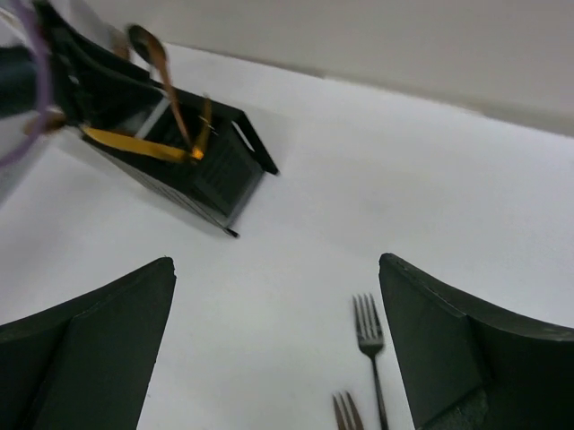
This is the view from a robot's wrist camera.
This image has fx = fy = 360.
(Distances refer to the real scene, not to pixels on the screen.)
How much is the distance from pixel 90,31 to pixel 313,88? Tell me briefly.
approx 582 mm

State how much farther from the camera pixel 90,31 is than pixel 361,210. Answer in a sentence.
It's 350 mm deeper.

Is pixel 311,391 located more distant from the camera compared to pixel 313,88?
no

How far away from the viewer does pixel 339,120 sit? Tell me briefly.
Maybe 487 mm.

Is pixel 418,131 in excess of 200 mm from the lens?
yes

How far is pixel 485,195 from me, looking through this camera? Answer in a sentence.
That's 390 mm.

